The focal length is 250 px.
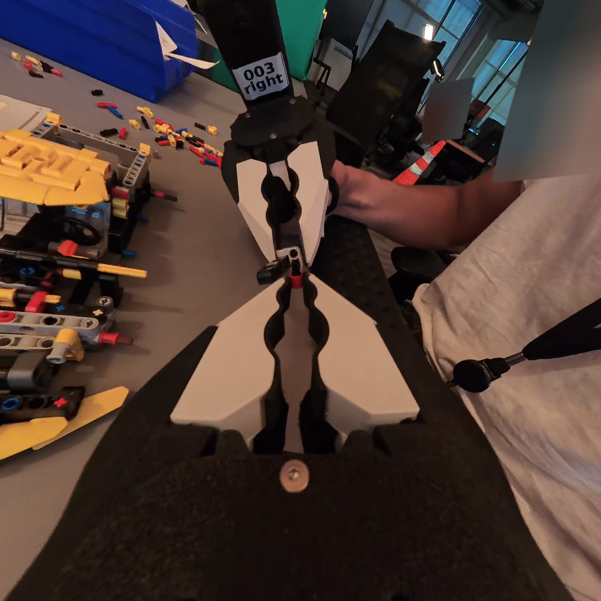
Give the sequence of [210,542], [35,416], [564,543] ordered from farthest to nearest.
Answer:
[564,543] → [35,416] → [210,542]

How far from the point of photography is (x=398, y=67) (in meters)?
1.001

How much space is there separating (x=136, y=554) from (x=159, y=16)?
0.721 m

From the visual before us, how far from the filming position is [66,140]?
0.209m

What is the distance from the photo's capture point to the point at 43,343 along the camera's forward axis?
128mm

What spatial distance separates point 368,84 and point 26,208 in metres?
1.373

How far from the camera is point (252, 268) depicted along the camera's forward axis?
0.820 ft

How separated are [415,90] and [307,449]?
370.3 cm

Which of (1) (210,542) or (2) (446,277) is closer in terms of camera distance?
(1) (210,542)

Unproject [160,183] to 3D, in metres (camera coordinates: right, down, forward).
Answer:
(-0.153, -0.128, 0.276)

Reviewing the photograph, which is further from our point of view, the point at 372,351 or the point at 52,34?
the point at 52,34

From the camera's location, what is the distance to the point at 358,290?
0.262m

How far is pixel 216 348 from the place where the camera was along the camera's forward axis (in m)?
0.085

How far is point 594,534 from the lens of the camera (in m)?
0.177

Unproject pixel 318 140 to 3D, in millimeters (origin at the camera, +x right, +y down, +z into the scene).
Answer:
(14, -124, 195)

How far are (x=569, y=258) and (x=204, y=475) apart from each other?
31.8 cm

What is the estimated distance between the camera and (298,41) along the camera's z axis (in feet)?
3.444

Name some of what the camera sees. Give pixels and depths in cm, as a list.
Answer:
- grey table (201, 227): 25.8 cm
